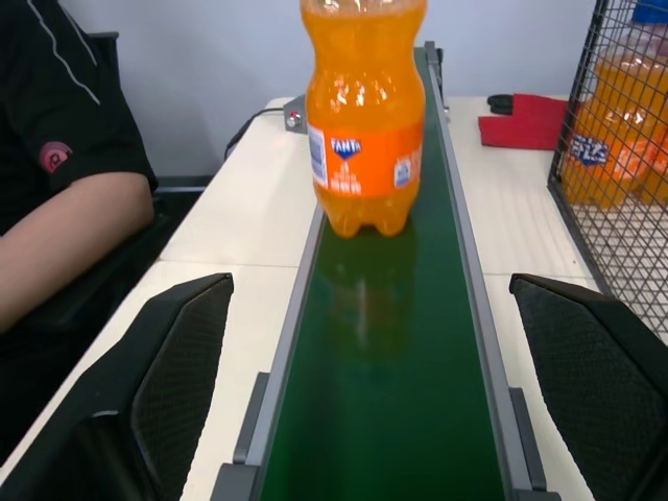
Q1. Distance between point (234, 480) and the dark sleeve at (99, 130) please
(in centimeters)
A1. 48.1 centimeters.

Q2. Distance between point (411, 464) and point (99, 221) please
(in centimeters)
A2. 43.8 centimeters.

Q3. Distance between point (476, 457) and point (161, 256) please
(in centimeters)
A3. 31.5 centimeters.

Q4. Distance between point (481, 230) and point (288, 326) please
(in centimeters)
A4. 22.7 centimeters.

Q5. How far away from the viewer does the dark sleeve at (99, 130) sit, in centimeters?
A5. 48.3 centimeters.

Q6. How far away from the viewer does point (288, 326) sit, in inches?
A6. 7.2 inches.

